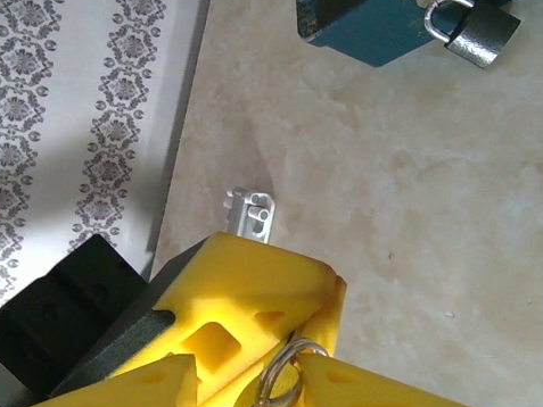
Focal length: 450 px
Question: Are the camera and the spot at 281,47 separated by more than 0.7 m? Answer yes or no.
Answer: no

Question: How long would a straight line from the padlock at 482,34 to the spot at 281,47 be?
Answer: approx. 0.228 m

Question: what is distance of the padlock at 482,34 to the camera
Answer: approx. 0.270 m

